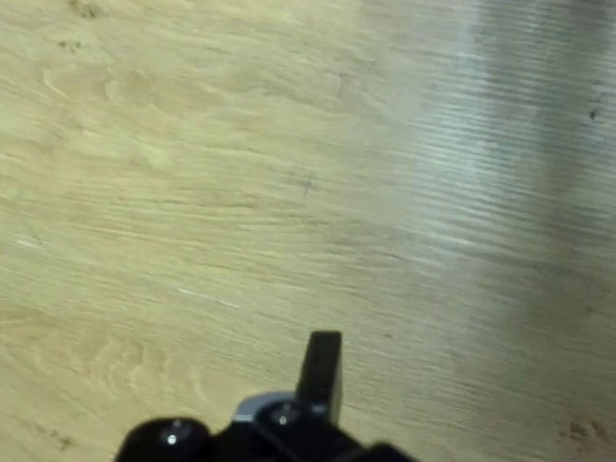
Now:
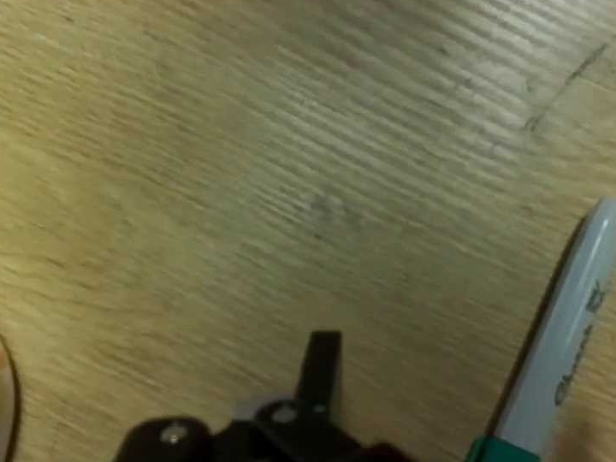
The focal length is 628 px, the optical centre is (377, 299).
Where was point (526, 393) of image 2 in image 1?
out of view
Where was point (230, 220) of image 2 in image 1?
[519, 447]
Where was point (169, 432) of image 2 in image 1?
on the gripper
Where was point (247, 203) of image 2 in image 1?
[528, 434]
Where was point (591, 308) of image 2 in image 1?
out of view
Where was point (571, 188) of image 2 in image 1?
out of view
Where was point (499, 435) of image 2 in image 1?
out of view
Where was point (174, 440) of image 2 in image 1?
on the gripper
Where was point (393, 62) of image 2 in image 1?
[605, 320]
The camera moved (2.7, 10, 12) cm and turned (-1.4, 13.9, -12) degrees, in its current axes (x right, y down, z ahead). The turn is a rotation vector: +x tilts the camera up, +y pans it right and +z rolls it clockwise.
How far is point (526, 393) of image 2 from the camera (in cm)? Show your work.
Same point in image 1: out of view, so can't triangulate
Estimated depth ~ 19.3 cm
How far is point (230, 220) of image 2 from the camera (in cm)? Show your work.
Same point in image 1: (519, 447)
Lens distortion: small
With the camera's turn undone = (519, 447) rotated by (1.4, -13.9, 12) degrees = (334, 438)
Disparity in y = 438 - 220 = 218 px
Pixels from centre = 438 - 299 = 139 px
Depth = (focal length * move down - pixels from centre * move ahead) / disparity = (628 * 10 - 139 * 12) / 218 = (6280 - 1668) / 218 = 4612 / 218 = 21.2 cm
